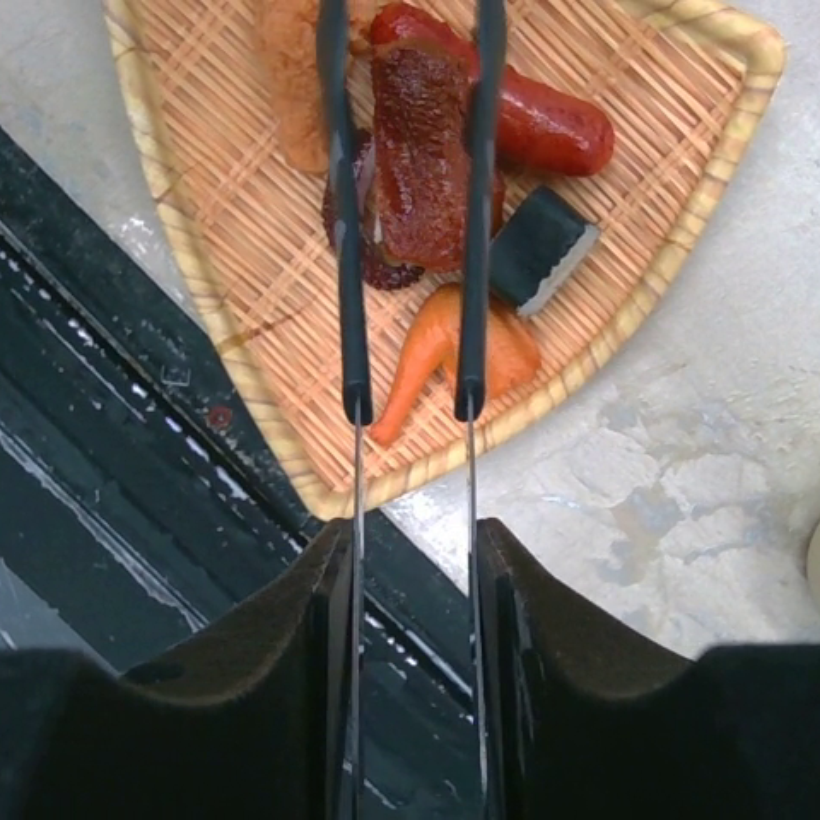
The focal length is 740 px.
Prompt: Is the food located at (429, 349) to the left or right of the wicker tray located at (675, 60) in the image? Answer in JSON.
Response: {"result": "left"}

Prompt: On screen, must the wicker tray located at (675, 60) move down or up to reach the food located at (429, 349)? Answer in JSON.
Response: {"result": "down"}

